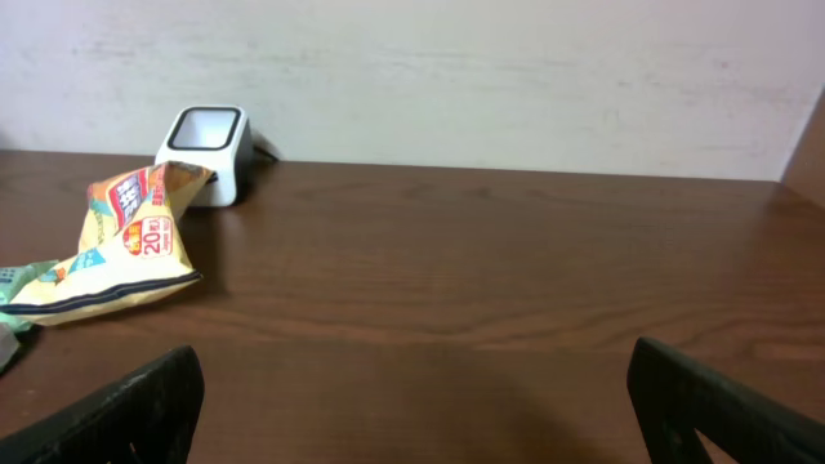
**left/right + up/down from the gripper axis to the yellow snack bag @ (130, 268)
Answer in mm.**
204 millimetres to the left / 80 millimetres down

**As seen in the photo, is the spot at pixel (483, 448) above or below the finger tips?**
below

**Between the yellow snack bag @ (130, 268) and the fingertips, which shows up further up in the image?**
the yellow snack bag @ (130, 268)

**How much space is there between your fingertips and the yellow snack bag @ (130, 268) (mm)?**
291 millimetres

